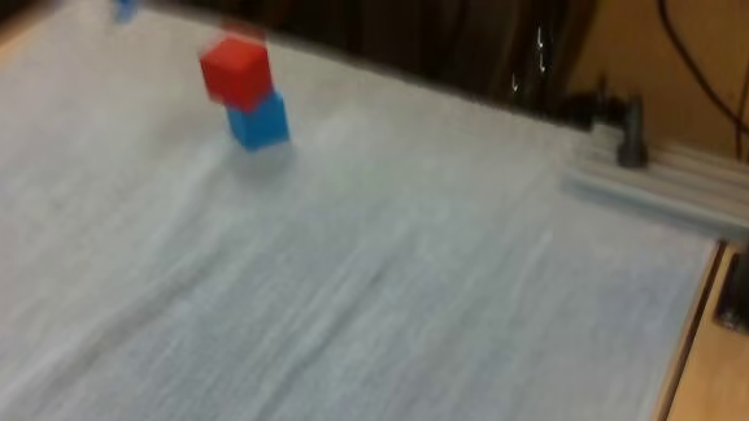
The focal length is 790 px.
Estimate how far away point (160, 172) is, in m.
0.638
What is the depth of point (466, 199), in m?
0.651
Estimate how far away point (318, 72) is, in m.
0.763
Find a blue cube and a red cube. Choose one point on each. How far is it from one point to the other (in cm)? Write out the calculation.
Blue cube: at (258, 129), depth ≈ 64.4 cm
Red cube: at (235, 65), depth ≈ 60.4 cm
Offset in the image plane ≈ 3.9 cm
Depth offset = 64.4 - 60.4 = 4.0 cm
Straight-line distance = sqrt(offset in the image plane^2 + depth offset^2) = sqrt(3.9^2 + 4.0^2) = 5.6 cm
